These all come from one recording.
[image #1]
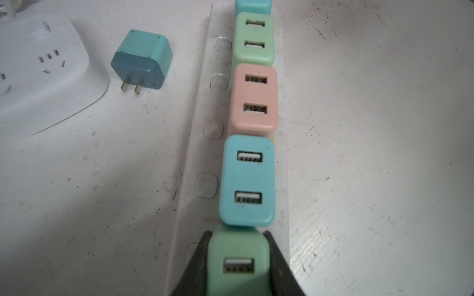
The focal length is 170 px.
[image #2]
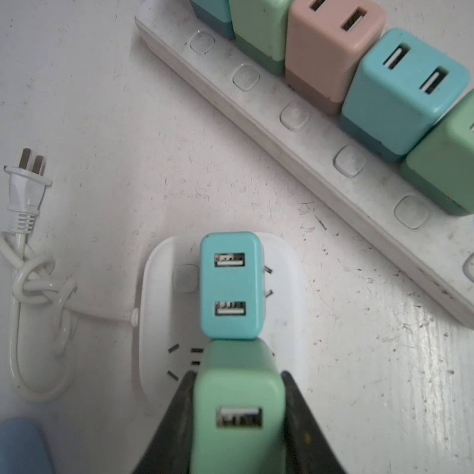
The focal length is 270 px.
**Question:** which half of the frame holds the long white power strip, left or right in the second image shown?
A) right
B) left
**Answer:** A

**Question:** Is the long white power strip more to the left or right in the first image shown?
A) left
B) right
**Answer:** A

